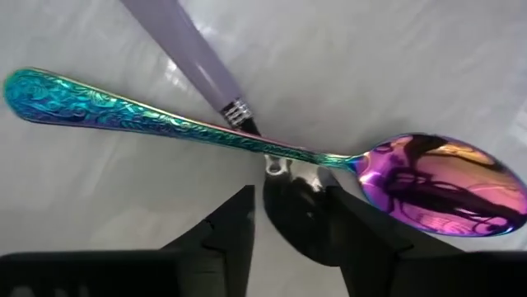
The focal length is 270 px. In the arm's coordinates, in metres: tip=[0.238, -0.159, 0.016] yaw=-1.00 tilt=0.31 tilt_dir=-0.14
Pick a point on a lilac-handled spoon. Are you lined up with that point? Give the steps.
Lilac-handled spoon: pixel (185, 54)
Spot straight below the gripper: (290, 197)
Error right in the image ~ -0.040 m
Error up in the image ~ 0.056 m
Image right, in the arm's axes = (cos(yaw), sin(yaw)) = (cos(-1.00), sin(-1.00)) = (0.540, -0.841)
Image up, in the arm's axes = (-sin(yaw), cos(yaw)) = (0.841, 0.540)
Move = error right * image right + error up * image up = -0.040 * (0.540, -0.841) + 0.056 * (0.841, 0.540) = (0.025, 0.064) m
Target = tip + move = (0.238, -0.159) + (0.025, 0.064) = (0.263, -0.095) m
Distance to move = sqrt(0.025**2 + 0.064**2) = 0.069 m
Lined up (within 0.02 m)? 0.069 >= 0.02, so no
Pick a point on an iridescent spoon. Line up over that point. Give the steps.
Iridescent spoon: pixel (246, 141)
Spot straight below the gripper: (290, 197)
Error right in the image ~ -0.016 m
Error up in the image ~ 0.022 m
Image right, in the arm's axes = (cos(yaw), sin(yaw)) = (cos(-1.00), sin(-1.00)) = (0.540, -0.841)
Image up, in the arm's axes = (-sin(yaw), cos(yaw)) = (0.841, 0.540)
Move = error right * image right + error up * image up = -0.016 * (0.540, -0.841) + 0.022 * (0.841, 0.540) = (0.010, 0.025) m
Target = tip + move = (0.238, -0.159) + (0.010, 0.025) = (0.248, -0.134) m
Distance to move = sqrt(0.010**2 + 0.025**2) = 0.027 m
Lined up before moving (within 0.02 m)? 0.027 >= 0.02, so no
